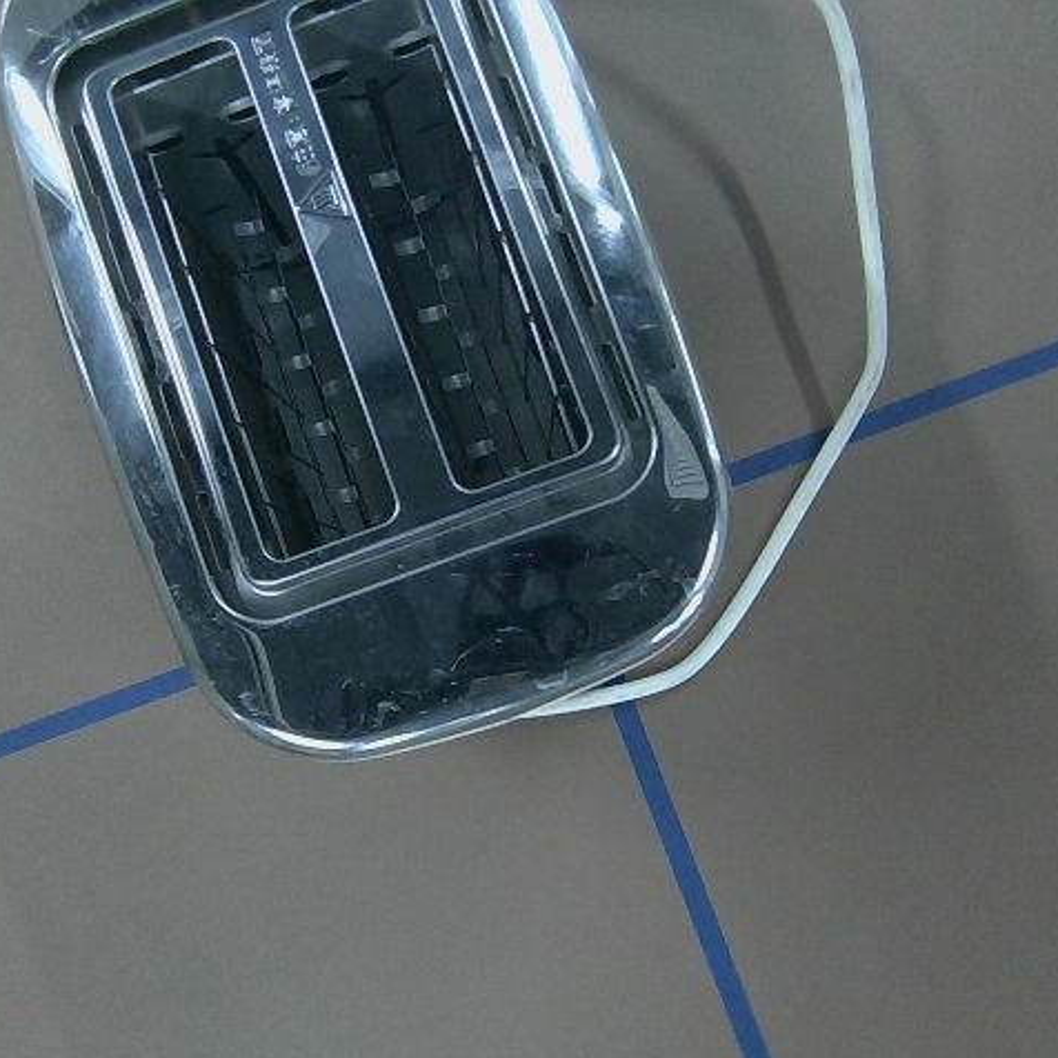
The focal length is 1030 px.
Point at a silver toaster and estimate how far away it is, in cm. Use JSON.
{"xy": [367, 310], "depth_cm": 27.1}
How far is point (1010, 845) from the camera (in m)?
0.418
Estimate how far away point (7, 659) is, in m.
0.465
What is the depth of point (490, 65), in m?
0.280
